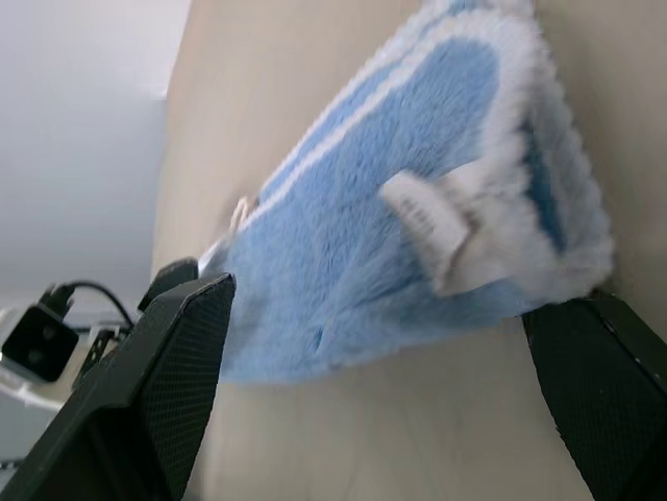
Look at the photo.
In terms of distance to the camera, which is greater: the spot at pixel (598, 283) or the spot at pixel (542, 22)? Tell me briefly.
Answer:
The spot at pixel (542, 22).
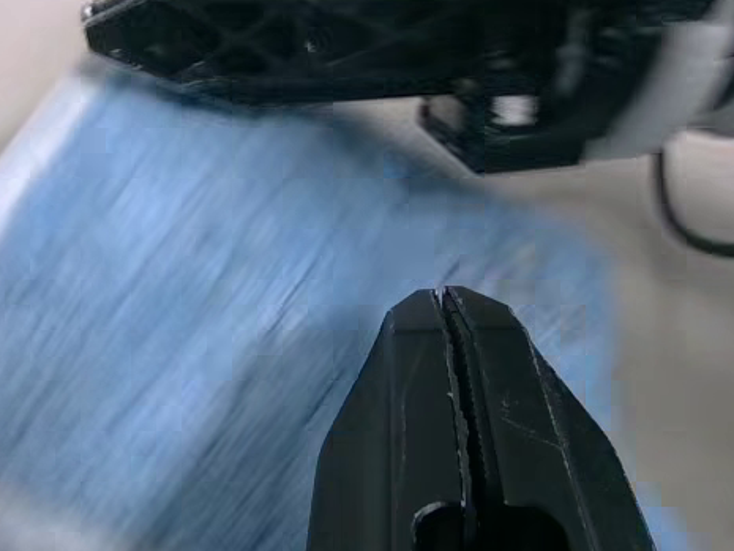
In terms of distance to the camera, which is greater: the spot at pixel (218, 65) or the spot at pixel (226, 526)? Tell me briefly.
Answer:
The spot at pixel (218, 65).
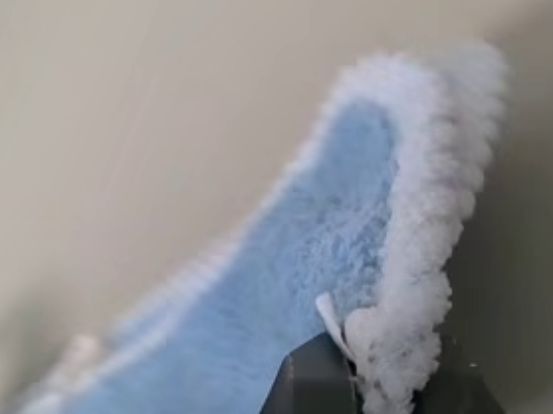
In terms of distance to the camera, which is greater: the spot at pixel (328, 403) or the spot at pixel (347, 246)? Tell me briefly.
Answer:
The spot at pixel (347, 246).
